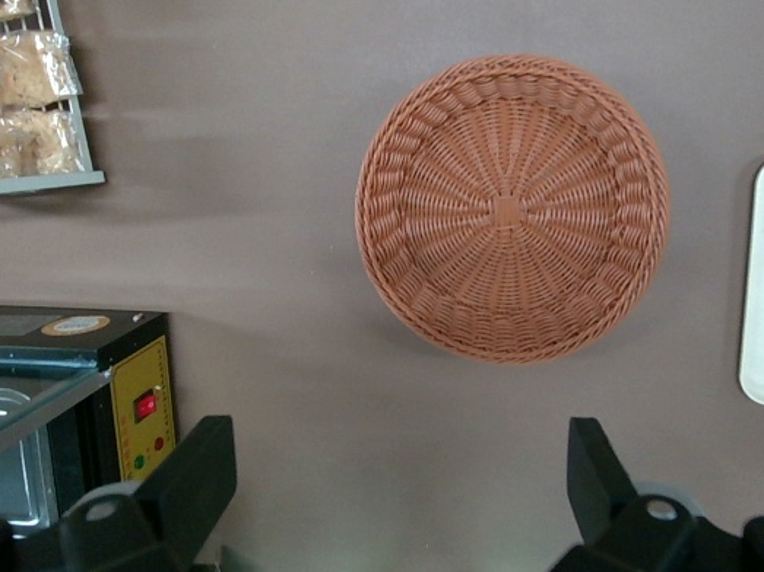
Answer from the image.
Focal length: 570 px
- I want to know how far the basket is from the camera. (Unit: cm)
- 57.2 cm
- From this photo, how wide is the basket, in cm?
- 28.7 cm
